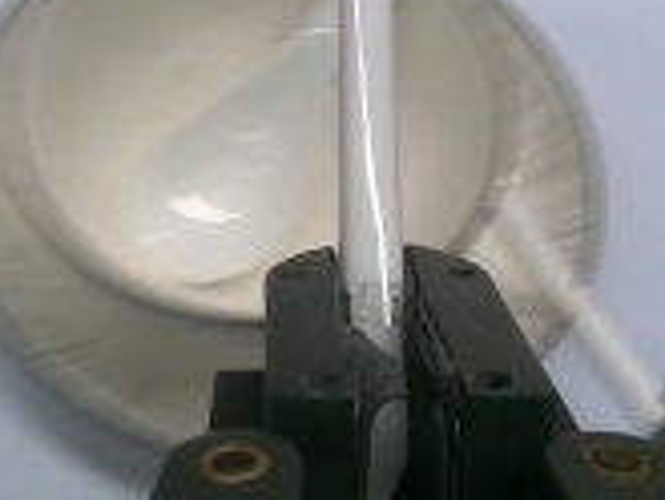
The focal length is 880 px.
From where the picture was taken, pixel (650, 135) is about 12.1 inches away.
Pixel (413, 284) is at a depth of 3.9 inches.
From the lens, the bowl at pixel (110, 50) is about 8.8 inches away.
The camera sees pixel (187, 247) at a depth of 9.6 inches.
